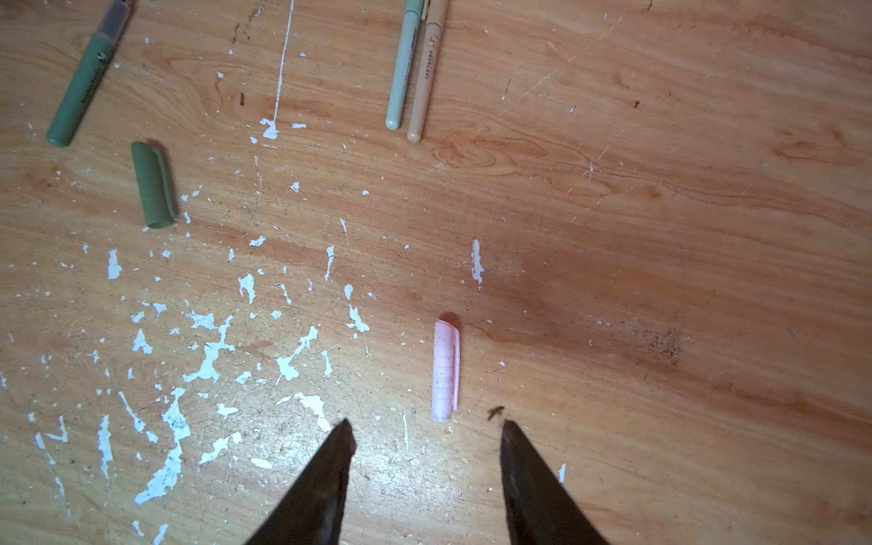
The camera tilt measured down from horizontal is 85 degrees.
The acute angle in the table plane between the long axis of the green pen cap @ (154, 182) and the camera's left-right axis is 74 degrees.
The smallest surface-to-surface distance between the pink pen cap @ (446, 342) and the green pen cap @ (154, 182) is 19.5 centimeters.
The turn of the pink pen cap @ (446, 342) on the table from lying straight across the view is 88 degrees.
